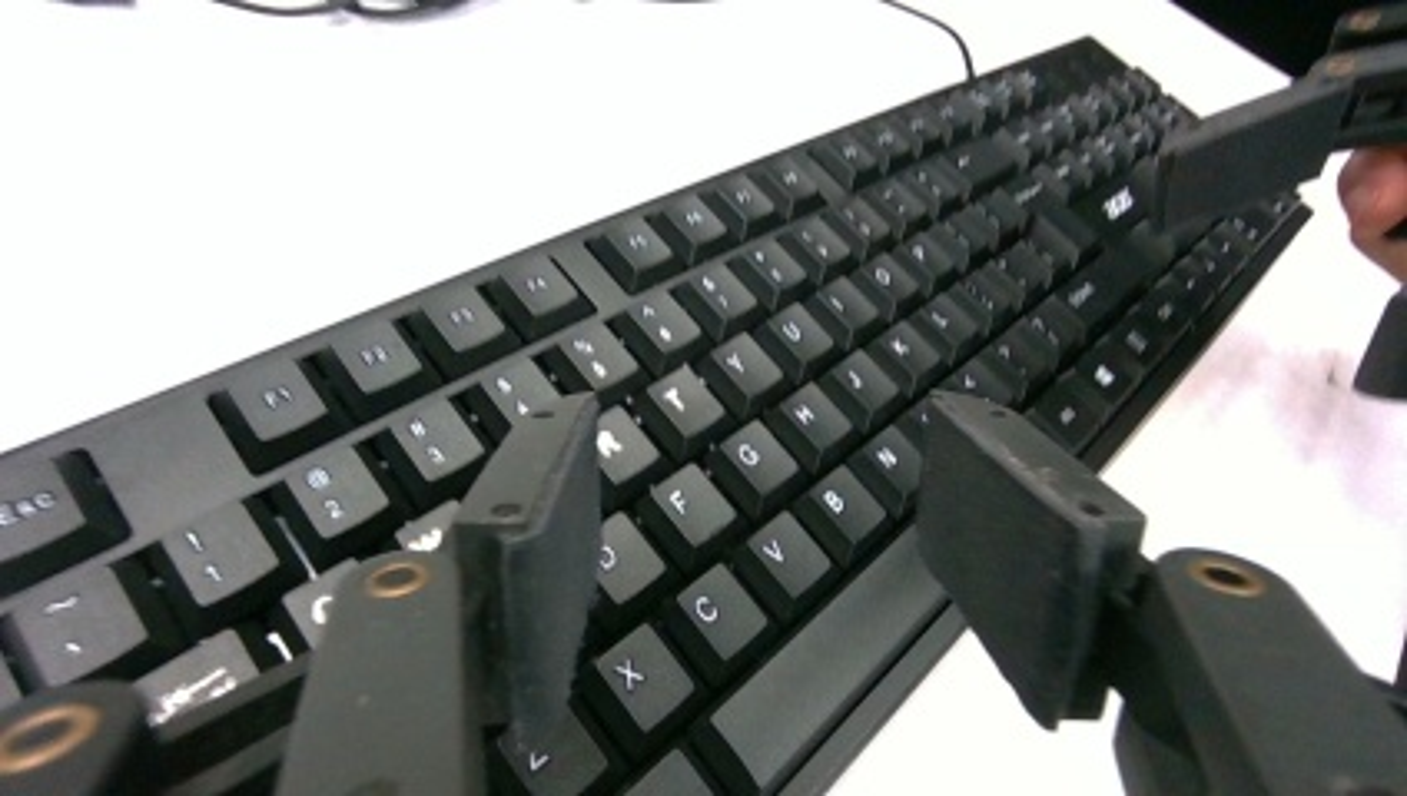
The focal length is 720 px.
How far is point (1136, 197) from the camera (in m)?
0.267
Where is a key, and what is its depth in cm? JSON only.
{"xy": [61, 522], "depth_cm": 11.0}
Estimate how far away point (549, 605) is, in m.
0.075
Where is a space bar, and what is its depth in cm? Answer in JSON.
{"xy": [774, 721], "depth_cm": 12.6}
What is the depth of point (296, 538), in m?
0.123
